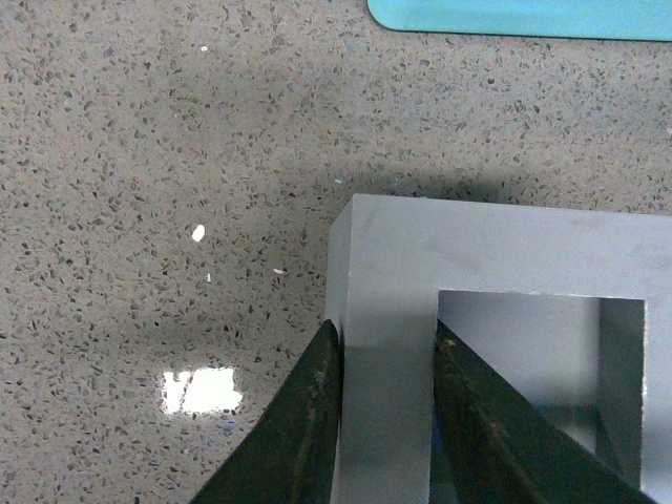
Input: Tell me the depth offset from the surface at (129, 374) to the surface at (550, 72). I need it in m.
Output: 0.031 m.
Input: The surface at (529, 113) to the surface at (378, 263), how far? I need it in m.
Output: 0.138 m.
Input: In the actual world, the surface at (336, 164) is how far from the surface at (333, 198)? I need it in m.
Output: 0.014 m.
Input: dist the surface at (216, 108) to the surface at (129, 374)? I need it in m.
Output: 0.107 m.
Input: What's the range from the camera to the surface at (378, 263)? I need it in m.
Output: 0.090 m.
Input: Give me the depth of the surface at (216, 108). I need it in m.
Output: 0.165 m.
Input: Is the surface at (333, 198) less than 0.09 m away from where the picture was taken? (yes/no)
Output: No.
